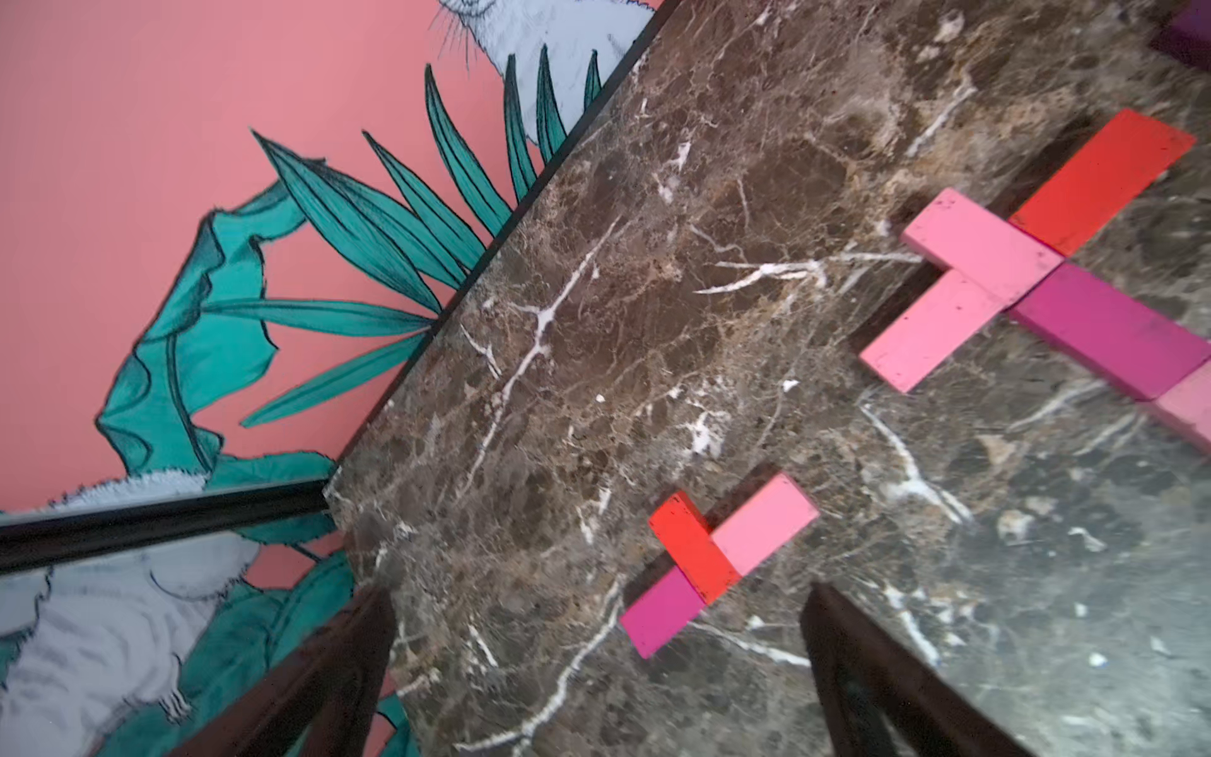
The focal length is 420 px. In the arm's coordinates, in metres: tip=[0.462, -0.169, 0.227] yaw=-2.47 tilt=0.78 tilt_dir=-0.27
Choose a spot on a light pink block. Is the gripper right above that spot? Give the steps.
Light pink block: pixel (767, 522)
Going straight down, the gripper lands at: (755, 494)
Offset right in the picture ≈ 0.006 m
Offset up in the picture ≈ -0.015 m
Picture right, in the arm's axes = (cos(yaw), sin(yaw)) = (cos(-2.47), sin(-2.47)) = (-0.783, -0.622)
Picture up, in the arm's axes = (-sin(yaw), cos(yaw)) = (0.622, -0.783)
Move = offset right · picture right + offset up · picture up = 0.006 · (-0.783, -0.622) + (-0.015) · (0.622, -0.783) = (-0.014, 0.008) m
Goal = tip + move = (0.462, -0.169) + (-0.014, 0.008) = (0.448, -0.161) m
Length of the move = √((-0.014)² + 0.008²) = 0.016 m
Lined up (within 0.02 m)? 0.016 < 0.02, so yes
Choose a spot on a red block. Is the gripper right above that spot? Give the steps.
Red block: pixel (678, 524)
Going straight down, the gripper lands at: (755, 494)
Offset right in the picture ≈ -0.051 m
Offset up in the picture ≈ -0.022 m
Picture right, in the arm's axes = (cos(yaw), sin(yaw)) = (cos(-2.47), sin(-2.47)) = (-0.783, -0.622)
Picture up, in the arm's axes = (-sin(yaw), cos(yaw)) = (0.622, -0.783)
Move = offset right · picture right + offset up · picture up = -0.051 · (-0.783, -0.622) + (-0.022) · (0.622, -0.783) = (0.026, 0.049) m
Goal = tip + move = (0.462, -0.169) + (0.026, 0.049) = (0.488, -0.120) m
Length of the move = √(0.026² + 0.049²) = 0.055 m
Lined up (within 0.02 m)? 0.055 ≥ 0.02, so no
